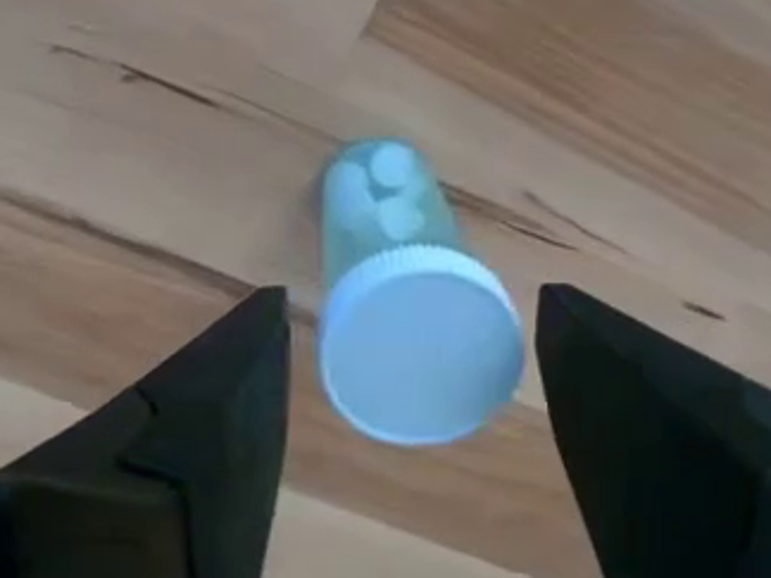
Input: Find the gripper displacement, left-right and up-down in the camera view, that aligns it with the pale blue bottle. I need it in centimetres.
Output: left 0.4cm and up 0.9cm
